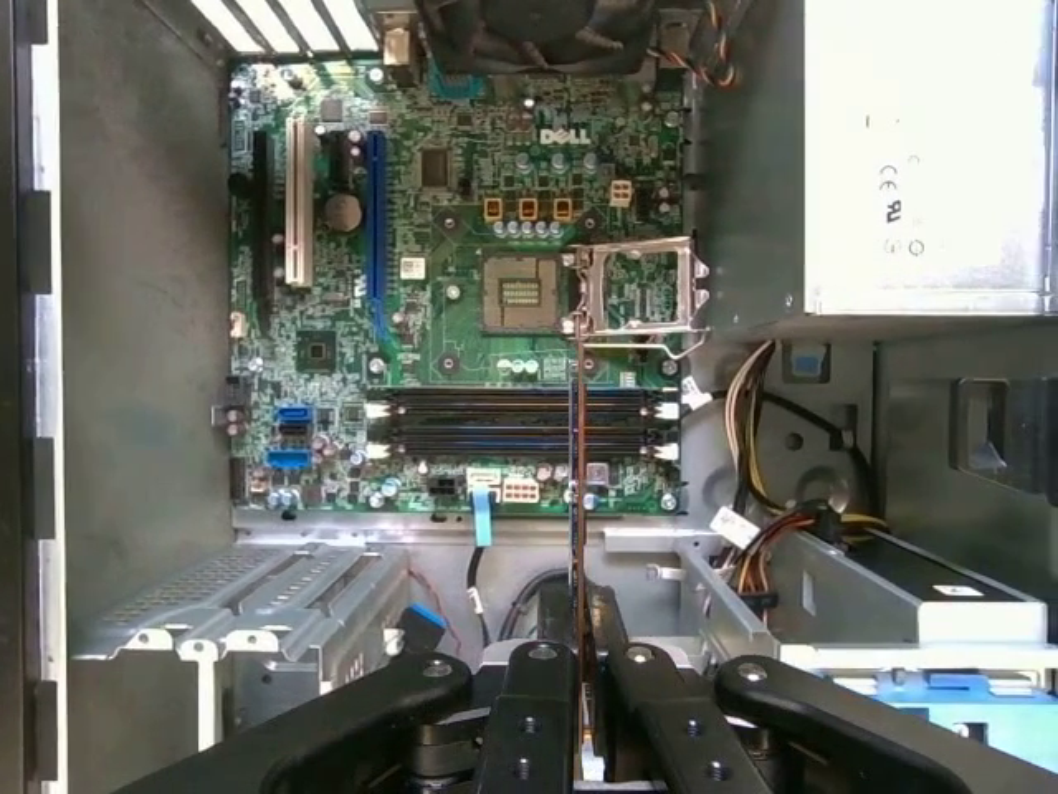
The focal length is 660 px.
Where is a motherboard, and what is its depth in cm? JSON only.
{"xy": [414, 215], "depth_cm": 35.0}
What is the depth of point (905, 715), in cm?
9.6
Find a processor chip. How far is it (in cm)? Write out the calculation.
Position in the image: (519, 285)
Edges: (520, 255), (520, 333)
Apparent span = 333 − 255 = 78 px
Physical span ≈ 4.2 cm
Depth = focal length × physical span ÷ apparent span = 660 × 4.2 ÷ 78 = 35.5 cm
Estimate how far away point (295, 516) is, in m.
0.36
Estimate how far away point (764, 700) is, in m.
0.10
